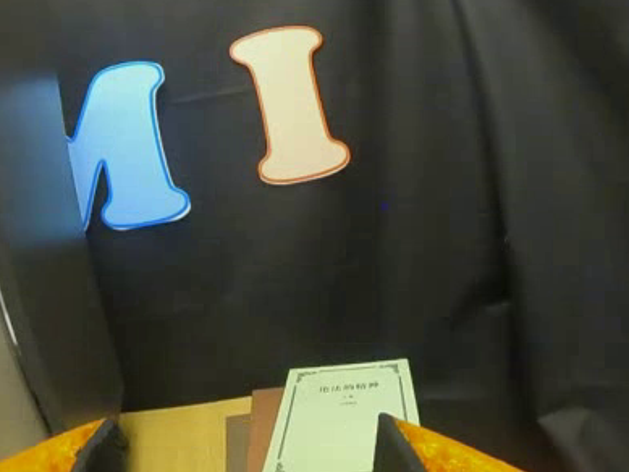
the spot at x=553, y=421 distance from viewpoint: 0.69 meters
the spot at x=552, y=398 depth (from camera): 0.71 meters
estimated depth of the spot at x=80, y=199: 0.71 meters
the spot at x=202, y=178–the spot at x=80, y=199 distance: 0.19 meters
depth reading for the spot at x=202, y=178: 0.75 meters
